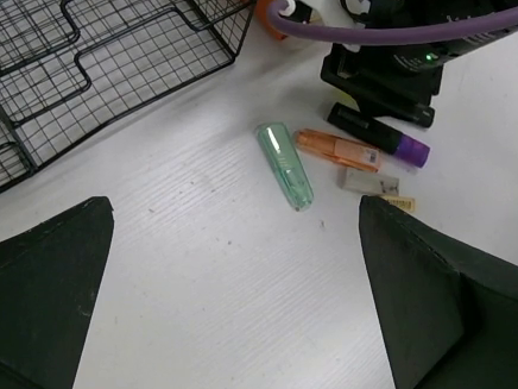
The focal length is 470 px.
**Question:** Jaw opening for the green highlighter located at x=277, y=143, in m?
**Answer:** I'd say 0.028 m.

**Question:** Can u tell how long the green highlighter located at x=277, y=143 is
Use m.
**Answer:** About 0.086 m.

